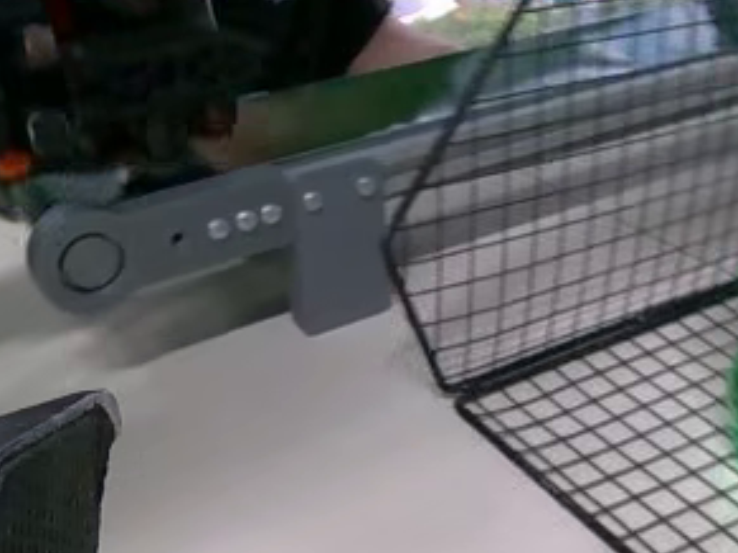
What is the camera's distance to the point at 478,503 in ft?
1.004

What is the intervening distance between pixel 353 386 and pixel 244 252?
6.4 cm

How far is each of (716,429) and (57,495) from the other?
0.289m

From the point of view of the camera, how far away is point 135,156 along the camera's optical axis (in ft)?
1.128

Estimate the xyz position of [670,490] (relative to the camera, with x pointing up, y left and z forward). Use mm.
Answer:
(-66, -93, 304)

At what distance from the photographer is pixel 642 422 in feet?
1.111

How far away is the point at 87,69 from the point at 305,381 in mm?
134

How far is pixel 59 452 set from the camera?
0.284ft

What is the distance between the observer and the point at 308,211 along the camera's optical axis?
38.3 cm

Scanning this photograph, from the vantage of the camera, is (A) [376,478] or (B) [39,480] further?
(A) [376,478]

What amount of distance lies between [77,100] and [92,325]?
0.428 ft

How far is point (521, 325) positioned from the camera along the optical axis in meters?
0.396

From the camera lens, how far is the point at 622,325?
393mm

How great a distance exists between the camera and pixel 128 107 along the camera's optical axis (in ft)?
1.088

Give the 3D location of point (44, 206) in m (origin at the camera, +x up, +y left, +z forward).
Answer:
(0.024, 0.111, 0.347)

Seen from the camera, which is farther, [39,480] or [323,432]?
[323,432]

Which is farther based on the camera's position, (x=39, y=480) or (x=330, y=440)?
(x=330, y=440)

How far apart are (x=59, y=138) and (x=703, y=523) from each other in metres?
0.231

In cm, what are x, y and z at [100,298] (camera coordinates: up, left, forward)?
(-0.8, 9.3, 35.1)

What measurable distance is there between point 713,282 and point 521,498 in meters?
0.162

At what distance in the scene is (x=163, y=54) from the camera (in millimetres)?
333
